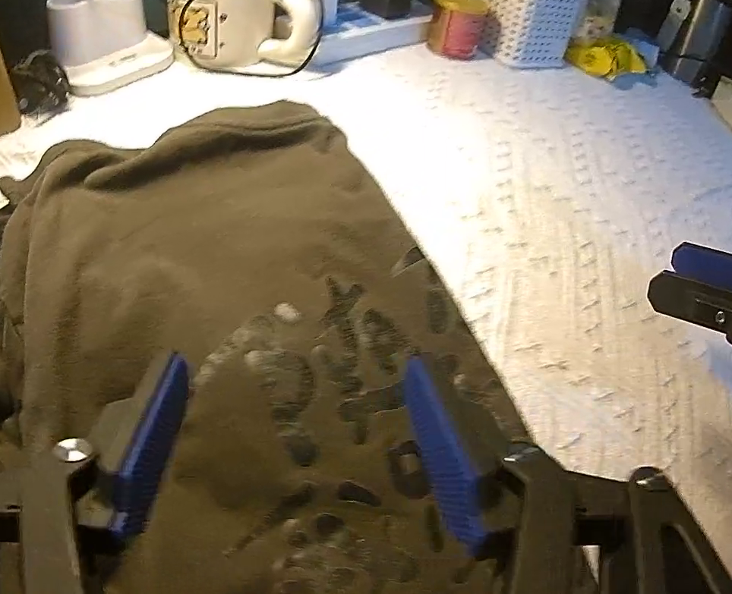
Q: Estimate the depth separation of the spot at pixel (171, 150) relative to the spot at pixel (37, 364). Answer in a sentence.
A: The spot at pixel (171, 150) is more remote from the camera than the spot at pixel (37, 364) by 8.9 cm.
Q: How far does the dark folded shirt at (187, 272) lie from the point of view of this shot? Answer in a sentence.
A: Along the camera's viewing axis, the dark folded shirt at (187, 272) is 19.8 cm out.
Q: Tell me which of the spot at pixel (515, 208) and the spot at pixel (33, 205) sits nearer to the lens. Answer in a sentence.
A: Between the spot at pixel (515, 208) and the spot at pixel (33, 205), the one that comes first in depth is the spot at pixel (33, 205).
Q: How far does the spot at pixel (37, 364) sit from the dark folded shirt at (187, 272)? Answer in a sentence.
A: The Euclidean distance from the dark folded shirt at (187, 272) to the spot at pixel (37, 364) measures 8.0 cm.
